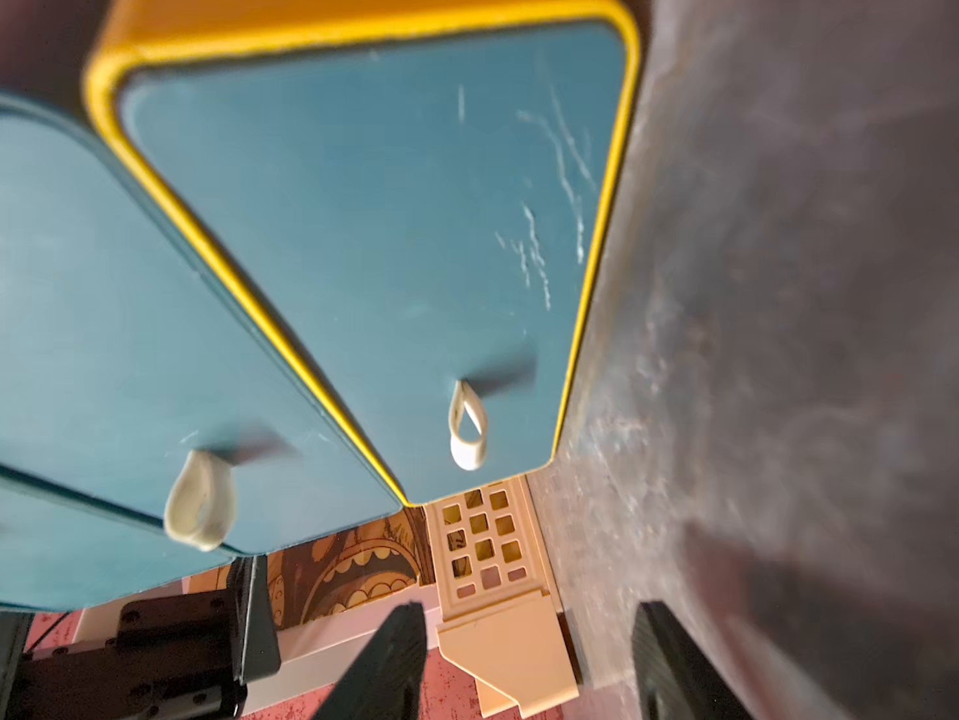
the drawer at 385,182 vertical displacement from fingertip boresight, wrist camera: 8.3 centimetres up.
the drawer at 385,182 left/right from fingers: 2.2 centimetres left.
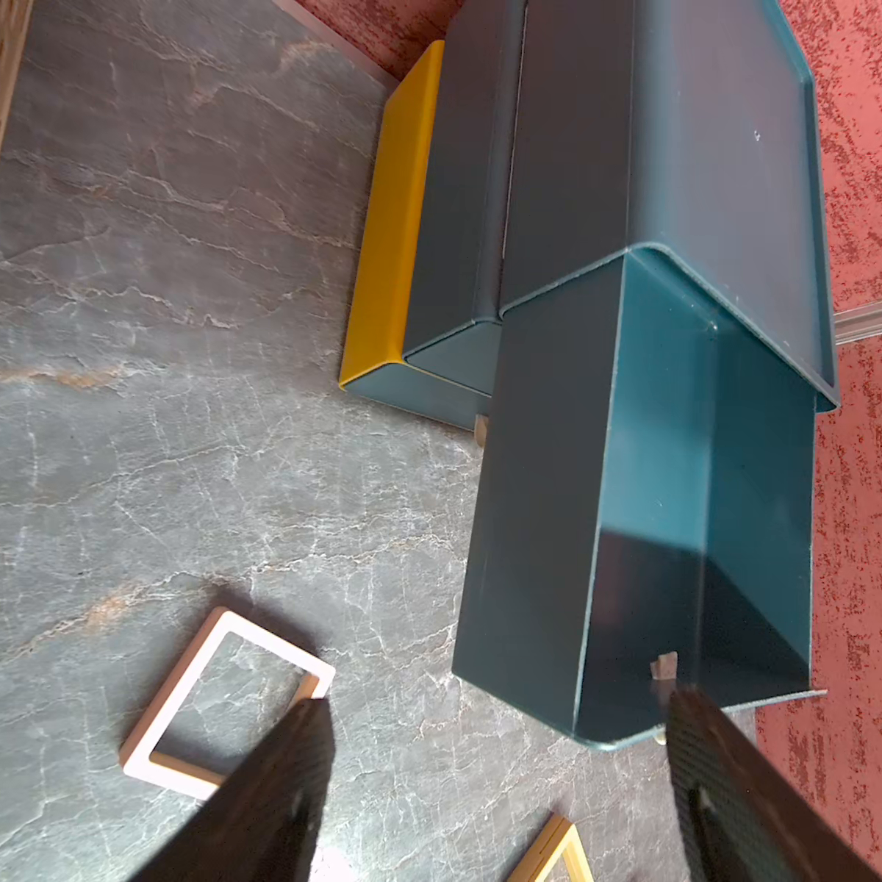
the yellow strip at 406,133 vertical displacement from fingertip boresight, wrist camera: 10.7 centimetres up.
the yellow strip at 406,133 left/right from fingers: 5.9 centimetres left.
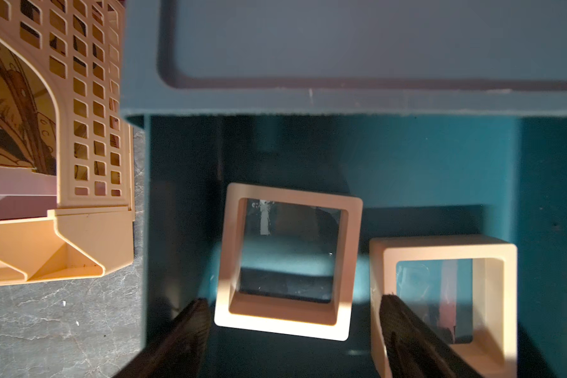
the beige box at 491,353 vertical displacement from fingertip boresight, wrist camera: 4.1 centimetres down.
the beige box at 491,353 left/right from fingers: 10.7 centimetres right.
